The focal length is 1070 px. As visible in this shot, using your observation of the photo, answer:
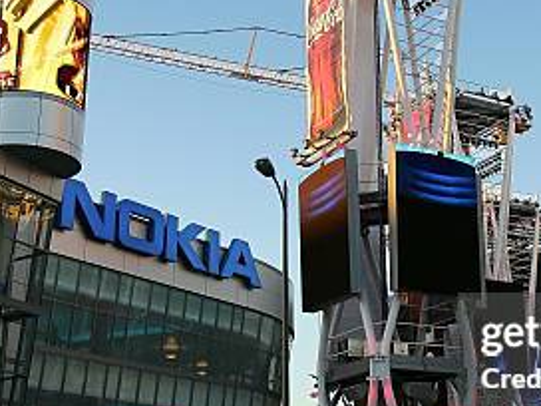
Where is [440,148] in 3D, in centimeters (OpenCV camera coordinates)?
(560, -180, 3487)

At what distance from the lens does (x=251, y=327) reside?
66.7 m

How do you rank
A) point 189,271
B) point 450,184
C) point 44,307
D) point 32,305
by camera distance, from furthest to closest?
point 189,271 > point 44,307 > point 32,305 > point 450,184

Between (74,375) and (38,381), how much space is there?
8.64 ft

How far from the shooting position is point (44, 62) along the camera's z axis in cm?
3819

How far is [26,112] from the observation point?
3748 cm

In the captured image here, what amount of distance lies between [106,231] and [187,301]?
8.77 metres

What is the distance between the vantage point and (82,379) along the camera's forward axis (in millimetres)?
53940

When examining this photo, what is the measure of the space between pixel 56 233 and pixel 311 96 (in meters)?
18.6

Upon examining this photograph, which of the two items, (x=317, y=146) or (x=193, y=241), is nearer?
(x=317, y=146)

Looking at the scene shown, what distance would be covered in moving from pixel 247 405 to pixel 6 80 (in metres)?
34.2

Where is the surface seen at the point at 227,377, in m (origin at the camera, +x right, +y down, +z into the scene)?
(-2.56, 10.50, 64.57)

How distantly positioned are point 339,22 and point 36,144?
1111 cm

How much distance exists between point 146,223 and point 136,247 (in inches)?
84.5

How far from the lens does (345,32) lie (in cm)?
3494

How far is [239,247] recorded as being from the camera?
64896 millimetres

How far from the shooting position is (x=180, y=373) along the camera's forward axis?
6042 centimetres

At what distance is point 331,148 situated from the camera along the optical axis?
35.4 m

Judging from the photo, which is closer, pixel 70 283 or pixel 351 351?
pixel 351 351

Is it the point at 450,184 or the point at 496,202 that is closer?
the point at 450,184

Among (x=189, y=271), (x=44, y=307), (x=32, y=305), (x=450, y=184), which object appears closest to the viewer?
(x=450, y=184)

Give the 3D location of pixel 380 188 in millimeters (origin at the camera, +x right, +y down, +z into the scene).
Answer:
(3476, -470, 33441)

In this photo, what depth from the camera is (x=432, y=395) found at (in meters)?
35.9
